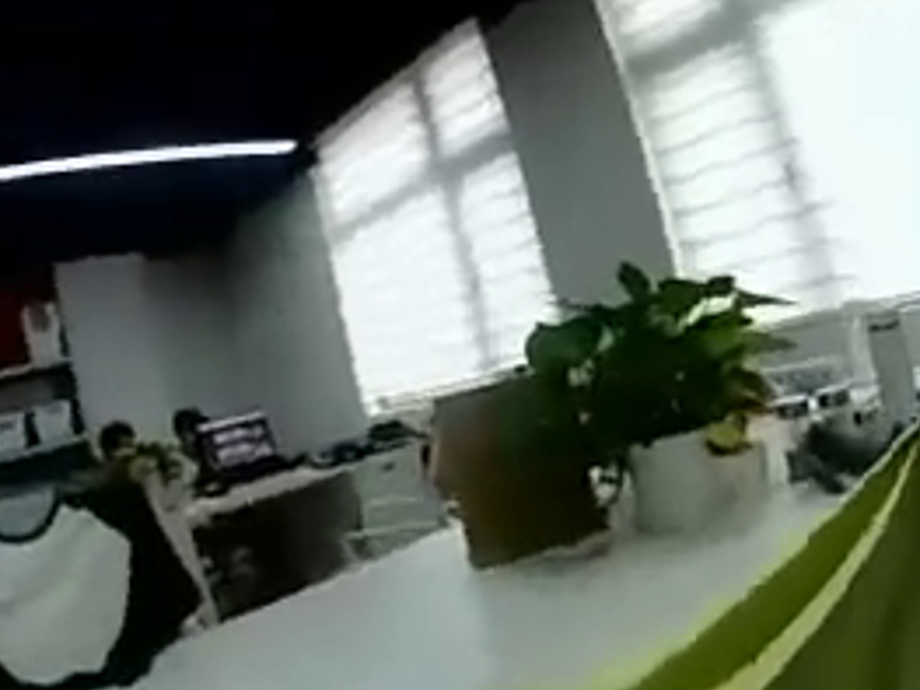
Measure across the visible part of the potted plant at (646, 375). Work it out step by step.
Physical size: about 32.7 cm
Edges: (633, 511), (656, 281)
Size in pixels = sqrt((656 - 633)^2 + (511 - 281)^2) = 231 px
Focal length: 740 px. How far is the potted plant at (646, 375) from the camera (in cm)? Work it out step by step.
Depth = focal length * physical size / size in pixels = 740 * 32.7 / 231 = 104.8 cm
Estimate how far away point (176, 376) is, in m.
5.152
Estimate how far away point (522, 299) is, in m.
3.379
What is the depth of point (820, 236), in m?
2.257
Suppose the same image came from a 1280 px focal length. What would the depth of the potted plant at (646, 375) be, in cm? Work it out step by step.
Depth = focal length * physical size / size in pixels = 1280 * 32.7 / 231 = 181.2 cm
